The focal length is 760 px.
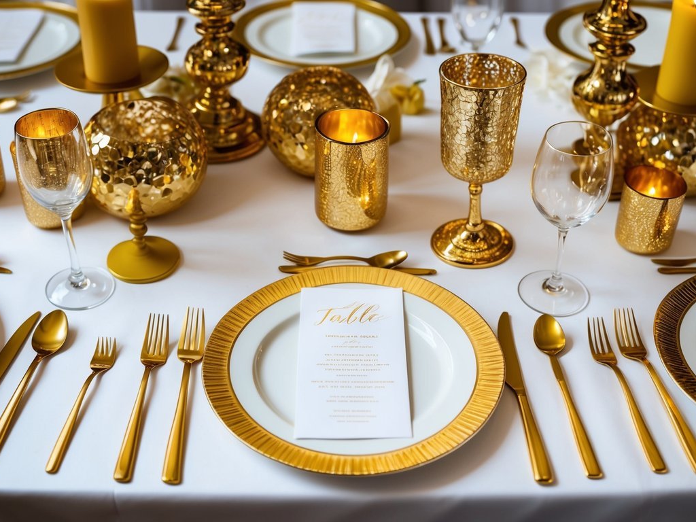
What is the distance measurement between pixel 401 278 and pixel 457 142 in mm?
176

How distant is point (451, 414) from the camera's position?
75 centimetres

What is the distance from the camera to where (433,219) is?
106 centimetres

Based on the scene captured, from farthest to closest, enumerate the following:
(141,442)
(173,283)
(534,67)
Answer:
(534,67) → (173,283) → (141,442)

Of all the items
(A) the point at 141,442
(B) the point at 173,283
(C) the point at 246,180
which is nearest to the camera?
(A) the point at 141,442

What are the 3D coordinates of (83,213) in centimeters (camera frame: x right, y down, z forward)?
(-37, -7, 106)

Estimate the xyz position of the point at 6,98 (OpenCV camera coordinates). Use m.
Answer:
(-0.59, -0.28, 1.32)

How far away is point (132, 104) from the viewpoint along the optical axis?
3.37 feet

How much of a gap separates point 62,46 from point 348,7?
566 mm

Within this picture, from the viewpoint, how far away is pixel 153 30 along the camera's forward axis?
156 centimetres

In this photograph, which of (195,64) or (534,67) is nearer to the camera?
(195,64)

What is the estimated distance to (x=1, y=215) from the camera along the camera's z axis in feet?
3.44

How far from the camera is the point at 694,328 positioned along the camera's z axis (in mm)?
849

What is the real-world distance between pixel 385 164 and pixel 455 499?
0.44 meters

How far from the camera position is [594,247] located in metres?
1.01

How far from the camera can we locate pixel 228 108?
3.95ft

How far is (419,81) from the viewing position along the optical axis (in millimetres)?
1282

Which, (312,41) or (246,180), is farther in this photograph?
(312,41)

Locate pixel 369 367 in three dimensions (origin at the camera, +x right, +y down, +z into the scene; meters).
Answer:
(0.02, 0.11, 0.81)

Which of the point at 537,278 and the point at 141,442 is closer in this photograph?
the point at 141,442

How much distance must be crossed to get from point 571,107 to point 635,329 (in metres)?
0.56

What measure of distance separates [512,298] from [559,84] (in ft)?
1.89

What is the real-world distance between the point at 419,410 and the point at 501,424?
8cm
